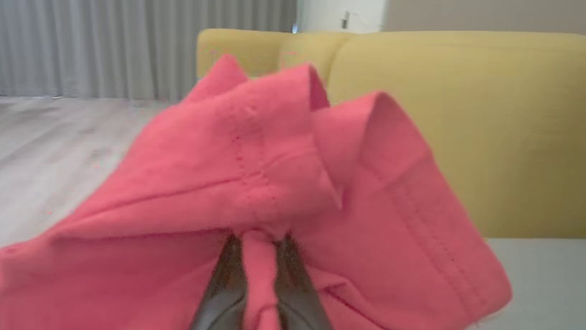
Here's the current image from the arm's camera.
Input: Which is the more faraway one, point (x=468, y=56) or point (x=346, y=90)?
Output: point (x=346, y=90)
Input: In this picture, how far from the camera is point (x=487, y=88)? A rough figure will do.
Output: 0.7 meters
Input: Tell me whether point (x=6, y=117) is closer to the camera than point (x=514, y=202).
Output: no
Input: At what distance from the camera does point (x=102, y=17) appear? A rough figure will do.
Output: 3.3 meters
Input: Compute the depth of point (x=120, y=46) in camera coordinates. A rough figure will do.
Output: 3.4 meters
